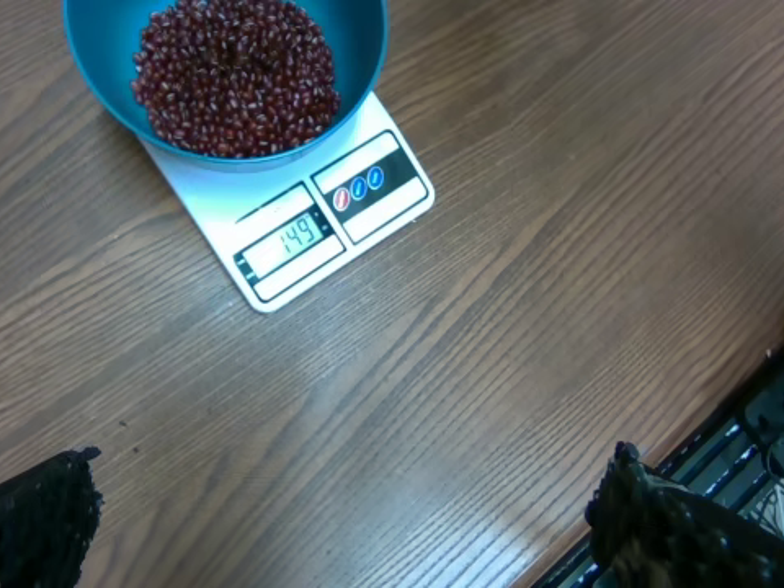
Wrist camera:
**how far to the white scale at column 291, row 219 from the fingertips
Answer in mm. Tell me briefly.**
Distance from the fingertips to the white scale: 278 mm.

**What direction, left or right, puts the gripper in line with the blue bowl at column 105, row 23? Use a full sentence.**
The blue bowl lies to the gripper's left.

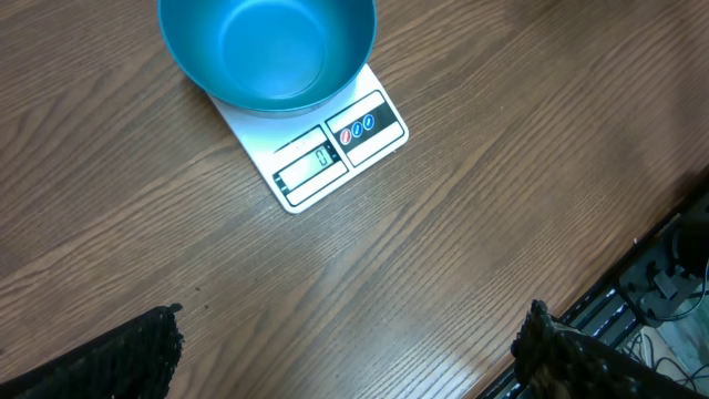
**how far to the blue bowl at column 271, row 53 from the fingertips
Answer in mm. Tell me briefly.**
Distance from the fingertips to the blue bowl: 316 mm.

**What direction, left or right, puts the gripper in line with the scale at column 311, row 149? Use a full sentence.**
The scale lies to the gripper's left.

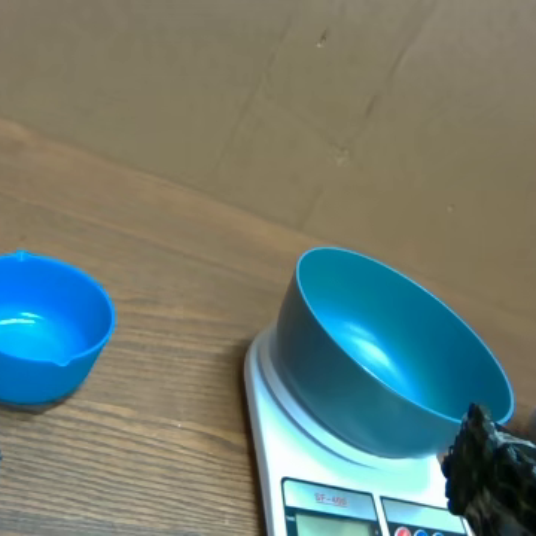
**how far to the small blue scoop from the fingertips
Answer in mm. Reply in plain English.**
Distance from the fingertips to the small blue scoop: 250 mm.

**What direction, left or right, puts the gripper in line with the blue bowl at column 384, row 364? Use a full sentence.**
The blue bowl at column 384, row 364 lies to the gripper's right.

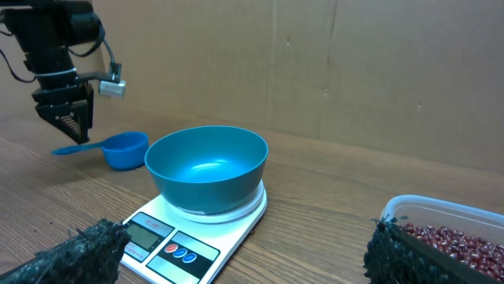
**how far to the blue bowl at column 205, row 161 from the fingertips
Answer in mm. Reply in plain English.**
Distance from the fingertips to the blue bowl at column 205, row 161: 347 mm.

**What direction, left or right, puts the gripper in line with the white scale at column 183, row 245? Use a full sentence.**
The white scale lies to the gripper's left.

